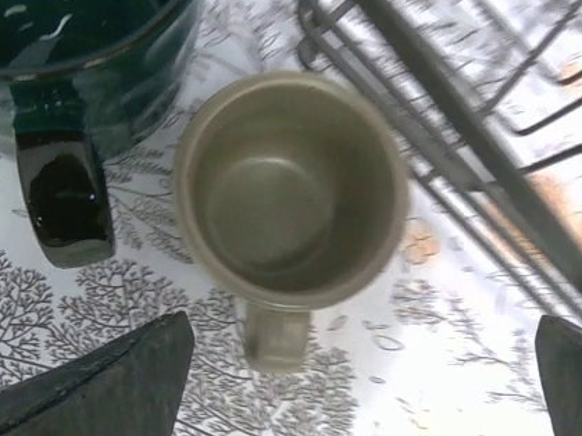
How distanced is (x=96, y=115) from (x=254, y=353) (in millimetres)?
83

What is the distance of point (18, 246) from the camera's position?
0.200m

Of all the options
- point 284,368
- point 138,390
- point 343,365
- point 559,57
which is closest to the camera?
point 138,390

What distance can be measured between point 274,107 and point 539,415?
0.159 m

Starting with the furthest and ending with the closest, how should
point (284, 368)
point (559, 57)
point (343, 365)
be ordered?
1. point (559, 57)
2. point (343, 365)
3. point (284, 368)

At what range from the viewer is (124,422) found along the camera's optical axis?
0.370ft

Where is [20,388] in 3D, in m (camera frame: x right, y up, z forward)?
(-0.043, -0.028, 0.101)

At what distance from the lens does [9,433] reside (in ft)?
0.262

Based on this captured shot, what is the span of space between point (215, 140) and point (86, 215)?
5.2 cm

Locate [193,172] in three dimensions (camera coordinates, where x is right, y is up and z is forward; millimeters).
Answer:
(-26, 12, 169)

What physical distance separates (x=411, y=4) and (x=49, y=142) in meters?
0.163

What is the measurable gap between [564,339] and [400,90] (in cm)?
14.0

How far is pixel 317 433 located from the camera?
207mm

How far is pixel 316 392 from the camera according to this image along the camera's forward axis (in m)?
0.210

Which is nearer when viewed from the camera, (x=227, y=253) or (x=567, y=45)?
(x=227, y=253)

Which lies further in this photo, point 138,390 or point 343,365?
point 343,365

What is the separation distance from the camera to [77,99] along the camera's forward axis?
0.143 meters

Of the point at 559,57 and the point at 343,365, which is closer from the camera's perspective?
the point at 343,365

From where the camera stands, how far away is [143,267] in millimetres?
206

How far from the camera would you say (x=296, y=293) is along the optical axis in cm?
16.4

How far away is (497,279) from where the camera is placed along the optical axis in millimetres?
231

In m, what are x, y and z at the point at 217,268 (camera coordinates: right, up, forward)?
(-0.019, -0.014, 0.159)

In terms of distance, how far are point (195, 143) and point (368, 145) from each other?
0.051 metres
